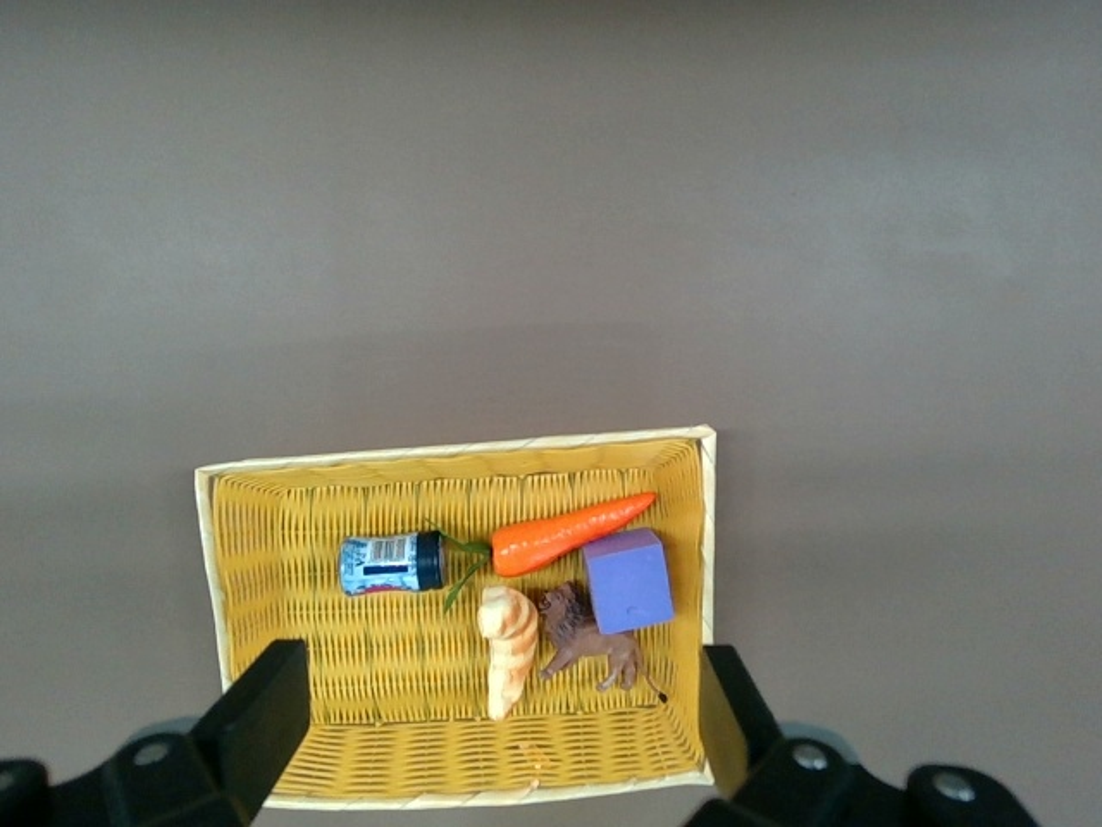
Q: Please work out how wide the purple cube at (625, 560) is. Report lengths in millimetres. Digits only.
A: 61
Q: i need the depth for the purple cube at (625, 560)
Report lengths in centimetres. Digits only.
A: 51.2
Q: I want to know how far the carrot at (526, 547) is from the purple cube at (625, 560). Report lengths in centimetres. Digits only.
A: 8.1
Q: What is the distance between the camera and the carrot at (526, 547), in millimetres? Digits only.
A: 535
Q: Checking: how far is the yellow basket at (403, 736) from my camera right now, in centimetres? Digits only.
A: 57.0
